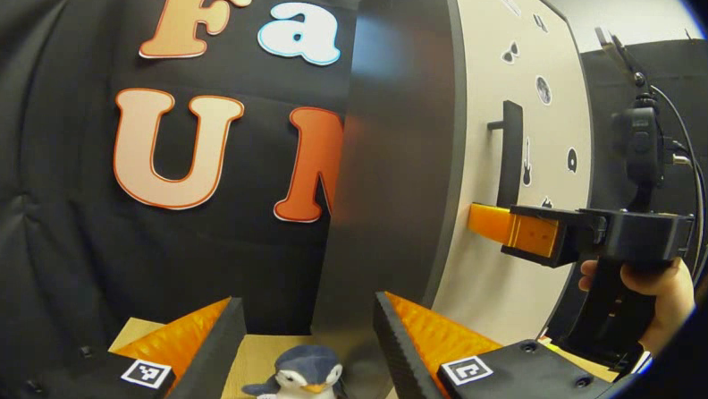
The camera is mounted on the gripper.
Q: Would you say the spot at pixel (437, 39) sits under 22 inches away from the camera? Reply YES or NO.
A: YES
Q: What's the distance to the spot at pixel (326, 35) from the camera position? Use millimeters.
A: about 670 millimeters
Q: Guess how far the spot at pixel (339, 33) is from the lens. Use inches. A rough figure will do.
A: about 27 inches
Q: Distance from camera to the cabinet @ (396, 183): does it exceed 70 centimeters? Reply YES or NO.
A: NO
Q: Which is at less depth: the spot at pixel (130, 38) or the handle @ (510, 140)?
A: the handle @ (510, 140)
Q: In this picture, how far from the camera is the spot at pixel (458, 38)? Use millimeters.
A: about 253 millimeters
